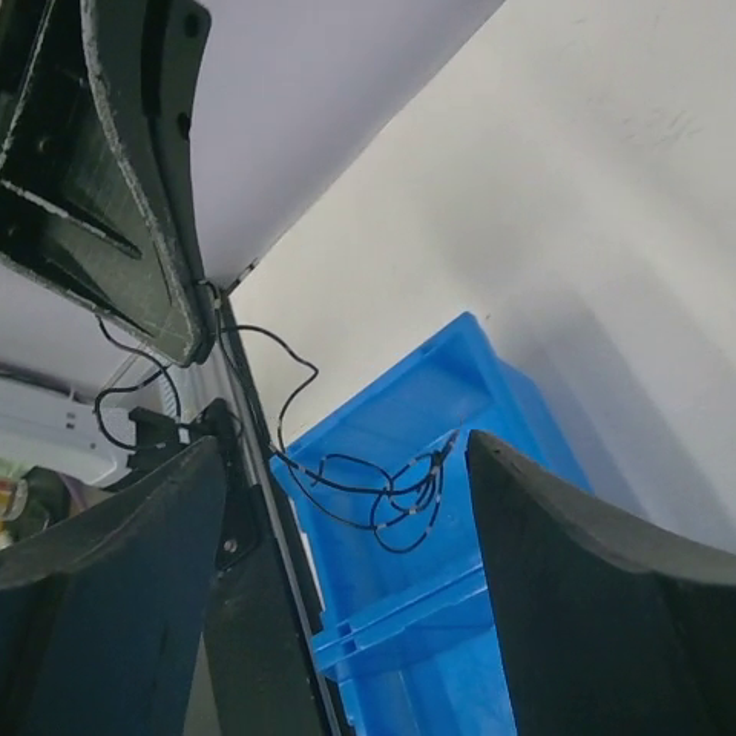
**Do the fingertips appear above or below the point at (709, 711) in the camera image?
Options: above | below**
above

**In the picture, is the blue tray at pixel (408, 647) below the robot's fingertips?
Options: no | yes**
yes

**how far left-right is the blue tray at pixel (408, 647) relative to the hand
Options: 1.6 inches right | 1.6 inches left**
1.6 inches right

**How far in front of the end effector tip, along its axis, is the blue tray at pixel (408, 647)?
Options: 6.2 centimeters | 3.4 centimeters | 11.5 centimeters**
3.4 centimeters

